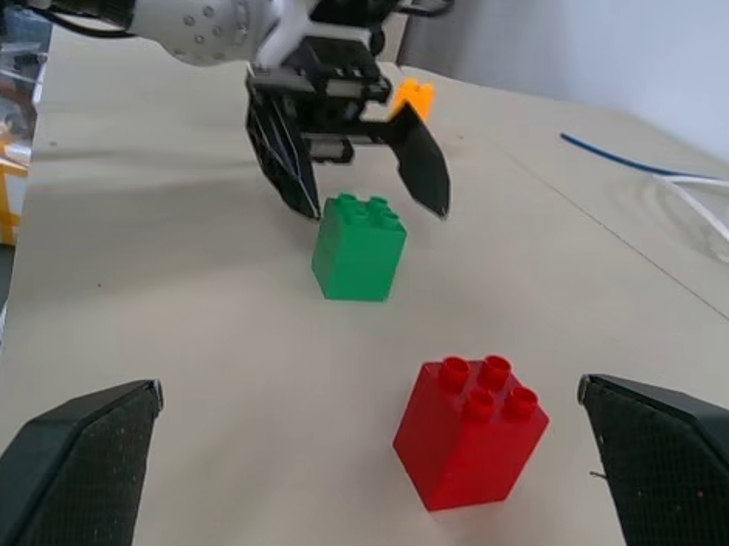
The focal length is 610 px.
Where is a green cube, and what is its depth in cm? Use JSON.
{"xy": [360, 236], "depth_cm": 27.2}
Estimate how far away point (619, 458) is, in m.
0.092
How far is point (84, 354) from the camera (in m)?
0.223
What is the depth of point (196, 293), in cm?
27.0
